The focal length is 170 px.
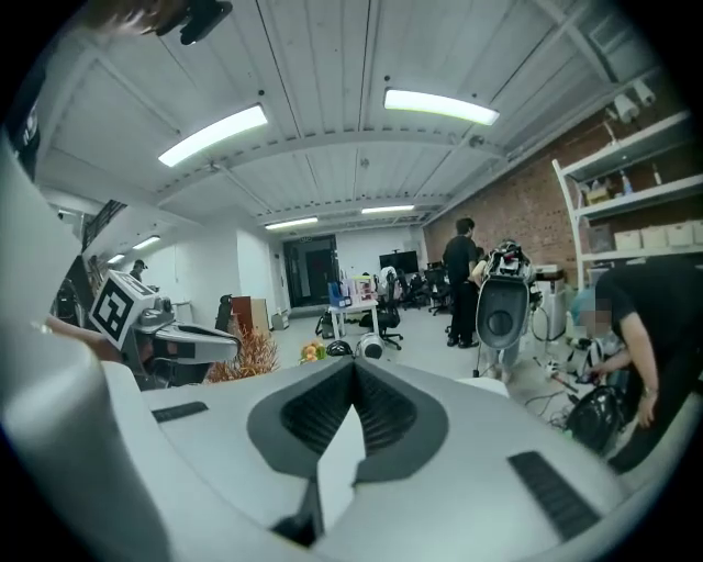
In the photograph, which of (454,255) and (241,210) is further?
(241,210)

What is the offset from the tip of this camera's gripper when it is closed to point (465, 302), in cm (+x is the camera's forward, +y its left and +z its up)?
(163.2, -132.0, -23.3)

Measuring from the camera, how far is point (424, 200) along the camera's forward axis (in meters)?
3.68

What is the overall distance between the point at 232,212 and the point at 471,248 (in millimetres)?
4174

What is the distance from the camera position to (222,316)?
7.400ft

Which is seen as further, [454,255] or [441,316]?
[441,316]

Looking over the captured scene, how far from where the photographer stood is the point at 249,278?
323.5 cm

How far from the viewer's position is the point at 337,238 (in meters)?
4.65

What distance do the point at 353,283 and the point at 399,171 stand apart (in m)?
2.25

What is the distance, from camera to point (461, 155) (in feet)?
6.79

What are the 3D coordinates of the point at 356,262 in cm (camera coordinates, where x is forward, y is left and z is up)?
(465.6, -7.3, 43.4)

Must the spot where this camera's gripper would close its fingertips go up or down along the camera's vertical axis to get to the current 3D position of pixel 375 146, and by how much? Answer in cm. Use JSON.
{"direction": "up", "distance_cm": 190.9}

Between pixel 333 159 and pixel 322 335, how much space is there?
3.05 m

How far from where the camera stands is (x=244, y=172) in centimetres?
202.2

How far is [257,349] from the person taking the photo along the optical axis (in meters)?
0.36

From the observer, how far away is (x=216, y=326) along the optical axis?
220.5 centimetres

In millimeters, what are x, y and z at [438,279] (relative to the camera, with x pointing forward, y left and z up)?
(3436, -1875, -25)

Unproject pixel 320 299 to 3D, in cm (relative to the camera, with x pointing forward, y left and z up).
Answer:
(474.6, 97.7, -60.8)

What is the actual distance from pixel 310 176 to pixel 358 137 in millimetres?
1175

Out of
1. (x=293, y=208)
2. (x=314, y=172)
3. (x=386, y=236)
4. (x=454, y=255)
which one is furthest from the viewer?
(x=386, y=236)

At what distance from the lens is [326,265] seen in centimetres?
477.3

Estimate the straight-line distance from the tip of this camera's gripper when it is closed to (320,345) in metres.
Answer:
0.48

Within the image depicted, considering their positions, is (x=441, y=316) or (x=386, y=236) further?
(x=386, y=236)

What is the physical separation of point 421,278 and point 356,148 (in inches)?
139.01

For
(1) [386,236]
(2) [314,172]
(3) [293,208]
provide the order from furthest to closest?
(1) [386,236]
(3) [293,208]
(2) [314,172]

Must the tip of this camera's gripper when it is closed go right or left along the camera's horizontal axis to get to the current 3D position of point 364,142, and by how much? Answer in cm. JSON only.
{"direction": "right", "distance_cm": 12.9}

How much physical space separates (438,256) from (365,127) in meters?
3.89
